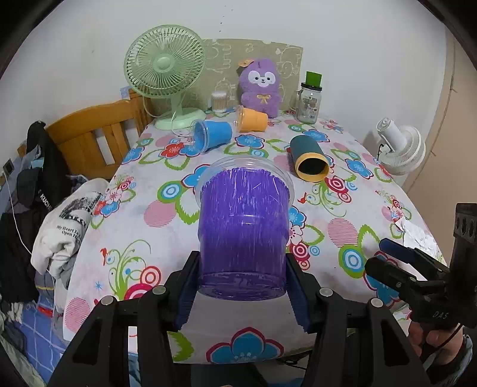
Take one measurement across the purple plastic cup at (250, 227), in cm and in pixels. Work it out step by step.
True span ≈ 5.5 cm
Endpoints: (198, 229), (289, 227)
Span in pixels = √((289 - 198)² + (229 - 227)²) = 91 px
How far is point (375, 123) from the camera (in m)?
0.692
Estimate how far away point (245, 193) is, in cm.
10.3
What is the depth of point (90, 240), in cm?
22.6
